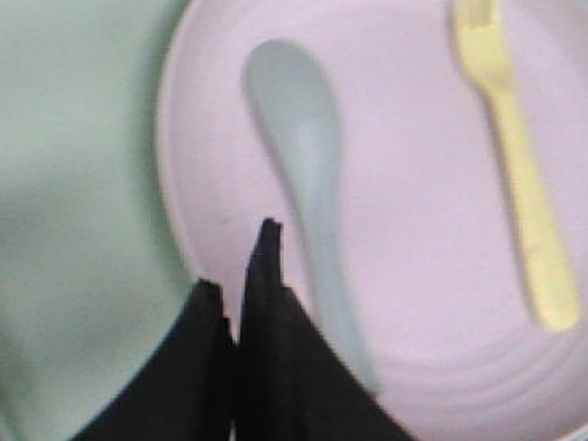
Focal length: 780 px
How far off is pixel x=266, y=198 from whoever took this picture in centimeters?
roughly 30.1 centimetres
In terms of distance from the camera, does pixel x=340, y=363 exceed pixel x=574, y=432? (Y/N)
N
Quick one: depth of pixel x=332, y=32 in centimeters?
roughly 32.8 centimetres
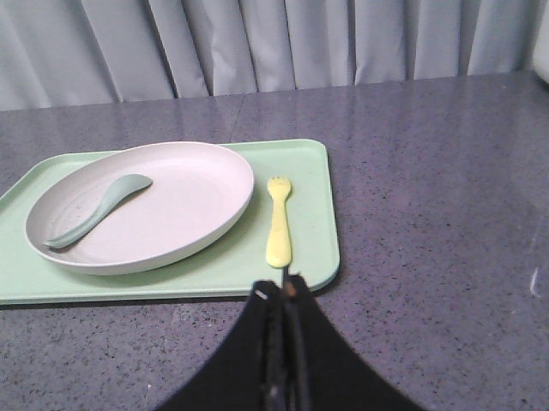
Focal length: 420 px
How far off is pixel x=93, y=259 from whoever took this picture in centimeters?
roughly 39.3 centimetres
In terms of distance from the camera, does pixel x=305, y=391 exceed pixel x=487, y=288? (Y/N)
N
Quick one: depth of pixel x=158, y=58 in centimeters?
roughly 75.2 centimetres
